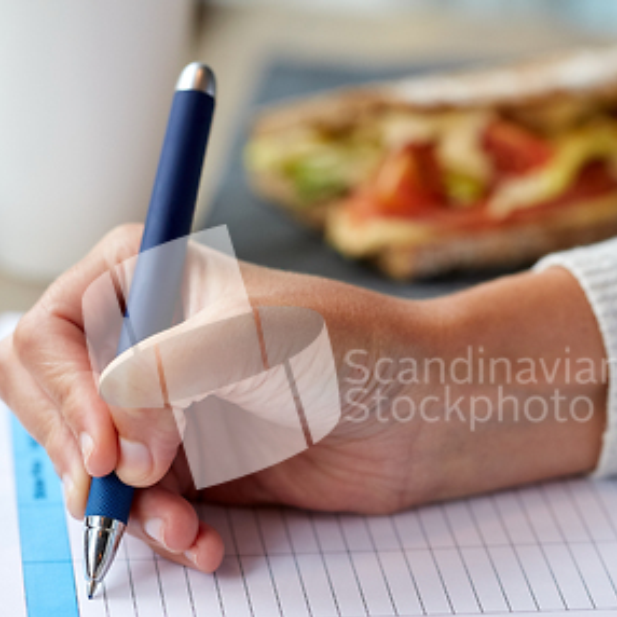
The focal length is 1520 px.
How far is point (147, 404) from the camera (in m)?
0.344
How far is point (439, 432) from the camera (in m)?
0.396
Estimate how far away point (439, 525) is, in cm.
39.3
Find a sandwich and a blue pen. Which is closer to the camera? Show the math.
Sandwich: pixel (482, 160), depth ≈ 57.3 cm
Blue pen: pixel (154, 288), depth ≈ 36.8 cm
Comparison: 36.8 < 57.3
Closer to the camera: blue pen
